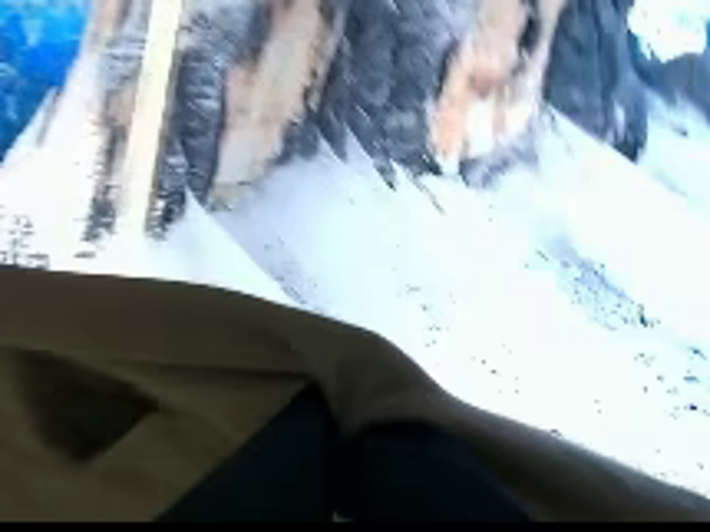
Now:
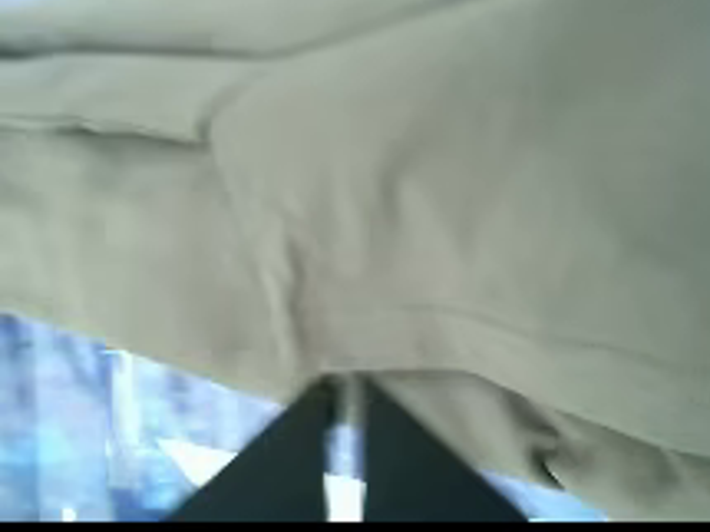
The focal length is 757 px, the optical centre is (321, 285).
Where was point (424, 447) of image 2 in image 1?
on the gripper
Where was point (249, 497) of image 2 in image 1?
on the gripper
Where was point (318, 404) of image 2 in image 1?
on the gripper
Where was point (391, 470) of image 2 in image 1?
on the gripper
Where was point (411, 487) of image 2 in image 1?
on the gripper
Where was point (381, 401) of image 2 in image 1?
on the gripper
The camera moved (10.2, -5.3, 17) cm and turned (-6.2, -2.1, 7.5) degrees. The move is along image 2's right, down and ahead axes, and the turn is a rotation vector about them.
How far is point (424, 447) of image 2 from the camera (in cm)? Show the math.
Same point in image 1: it moves with the camera, so can't triangulate
Depth: about 12.6 cm
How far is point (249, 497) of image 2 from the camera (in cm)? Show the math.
Same point in image 1: it moves with the camera, so can't triangulate
Depth: about 10.8 cm
